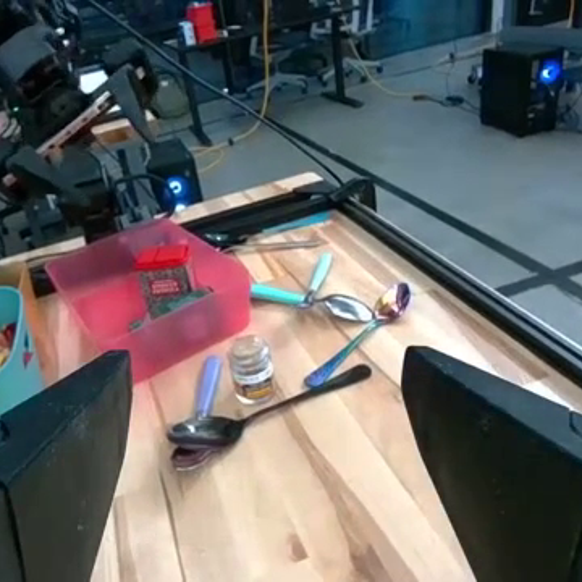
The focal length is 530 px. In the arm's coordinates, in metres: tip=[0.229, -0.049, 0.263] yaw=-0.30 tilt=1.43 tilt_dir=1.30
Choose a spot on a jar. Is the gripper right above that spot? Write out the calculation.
Jar: at (253, 369)
Where the gripper would land: below the picture
Error right in the picture ≈ -0.043 m
Error up in the picture ≈ 0.316 m
Picture right, in the arm's axes = (cos(yaw), sin(yaw)) = (cos(-0.30), sin(-0.30)) = (0.955, -0.296)
Picture up, in the arm's axes = (-sin(yaw), cos(yaw)) = (0.296, 0.955)
Move = error right × picture right + error up × picture up = -0.043 × (0.955, -0.296) + 0.316 × (0.296, 0.955) = (0.052, 0.315) m
Goal = tip + move = (0.229, -0.049) + (0.052, 0.315) = (0.281, 0.266) m
Distance to move = √(0.052² + 0.315²) = 0.319 m
Lined up (within 0.02 m)? 0.319 ≥ 0.02, so no
